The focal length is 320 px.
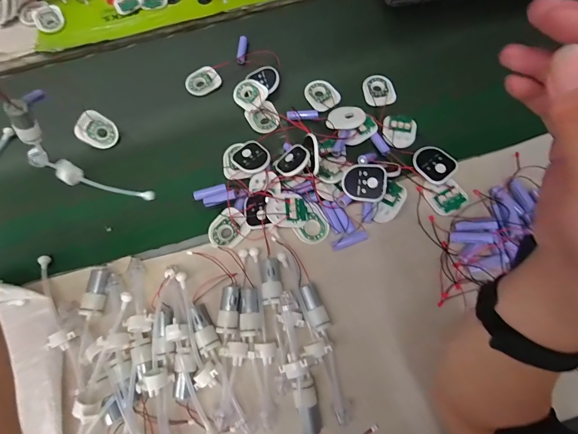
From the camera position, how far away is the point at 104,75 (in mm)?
596

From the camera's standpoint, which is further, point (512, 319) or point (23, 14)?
point (23, 14)

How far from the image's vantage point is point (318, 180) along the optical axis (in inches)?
18.33

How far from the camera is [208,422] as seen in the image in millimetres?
387

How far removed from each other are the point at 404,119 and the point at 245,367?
1.424ft

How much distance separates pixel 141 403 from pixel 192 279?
158mm

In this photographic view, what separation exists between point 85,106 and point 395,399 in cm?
67.0

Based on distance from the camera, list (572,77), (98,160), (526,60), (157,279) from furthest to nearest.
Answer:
1. (98,160)
2. (157,279)
3. (526,60)
4. (572,77)

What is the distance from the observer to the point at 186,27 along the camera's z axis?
24.50 inches

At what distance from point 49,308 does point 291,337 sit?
0.32 m

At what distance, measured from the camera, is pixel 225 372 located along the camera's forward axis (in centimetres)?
40.4

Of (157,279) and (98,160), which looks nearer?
(157,279)

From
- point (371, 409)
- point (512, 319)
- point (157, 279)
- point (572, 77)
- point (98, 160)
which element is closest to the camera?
point (572, 77)

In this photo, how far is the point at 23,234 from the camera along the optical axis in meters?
0.50

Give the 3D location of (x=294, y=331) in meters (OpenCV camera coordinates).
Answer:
(0.007, 0.140, 0.401)

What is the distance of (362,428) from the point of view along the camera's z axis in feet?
1.26

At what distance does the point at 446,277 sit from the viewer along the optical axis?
42.8 centimetres

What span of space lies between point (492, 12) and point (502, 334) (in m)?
0.68

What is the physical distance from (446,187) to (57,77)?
66.7 centimetres

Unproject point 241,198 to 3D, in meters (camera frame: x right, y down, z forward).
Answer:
(-0.069, -0.027, 0.475)

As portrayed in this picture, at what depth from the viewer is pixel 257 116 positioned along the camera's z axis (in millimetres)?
539

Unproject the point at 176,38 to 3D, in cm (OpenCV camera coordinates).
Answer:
(-21.6, -34.4, 62.4)

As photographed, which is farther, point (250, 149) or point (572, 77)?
point (250, 149)
